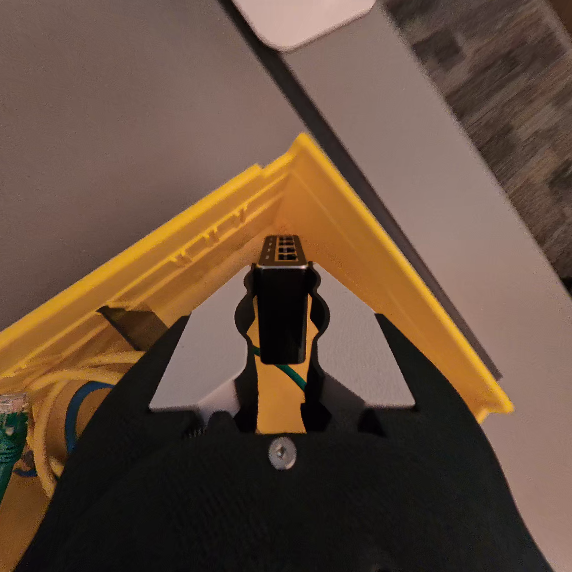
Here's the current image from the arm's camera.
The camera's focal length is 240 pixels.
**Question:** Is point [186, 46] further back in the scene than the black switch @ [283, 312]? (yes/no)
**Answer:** yes

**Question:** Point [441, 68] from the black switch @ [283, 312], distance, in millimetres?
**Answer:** about 1804 millimetres

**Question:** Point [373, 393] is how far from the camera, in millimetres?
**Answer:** about 66 millimetres

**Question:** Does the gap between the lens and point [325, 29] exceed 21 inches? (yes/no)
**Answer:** no

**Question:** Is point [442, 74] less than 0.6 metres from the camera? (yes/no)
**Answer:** no

